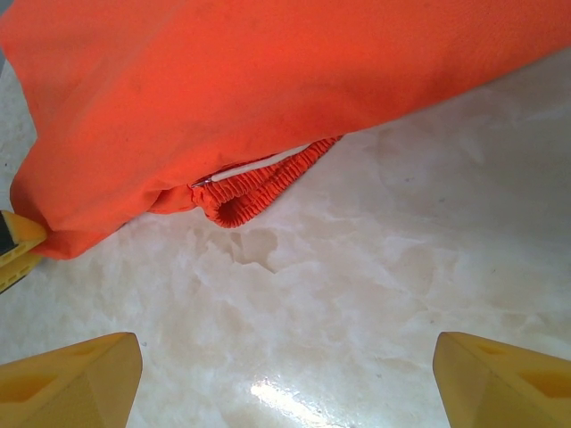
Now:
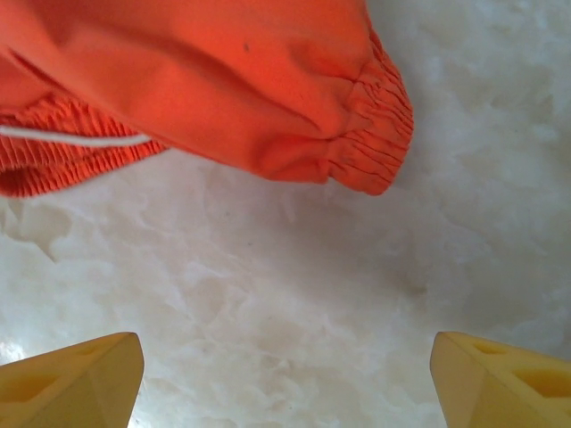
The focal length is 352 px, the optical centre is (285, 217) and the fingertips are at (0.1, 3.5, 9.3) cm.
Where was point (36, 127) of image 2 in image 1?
[231, 167]
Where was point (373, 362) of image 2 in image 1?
out of view
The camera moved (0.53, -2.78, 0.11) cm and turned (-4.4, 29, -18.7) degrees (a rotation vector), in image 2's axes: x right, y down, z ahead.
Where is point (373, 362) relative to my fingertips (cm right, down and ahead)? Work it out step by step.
Same point in image 1: out of view, so can't triangulate
Estimated depth ≈ 19.4 cm
Right of the camera = (x - centre x) * depth / focal length = (373 - 285) * 19.4 / 352 = 4.8 cm
Down from the camera = (y - centre y) * depth / focal length = (362 - 217) * 19.4 / 352 = 8.0 cm
Offset = (right, down, depth) - fingertips = (4.8, 8.0, 19.4) - (0.1, 3.5, 9.3) = (4.7, 4.5, 10.1) cm
Would closing now pinch that exact spot? no
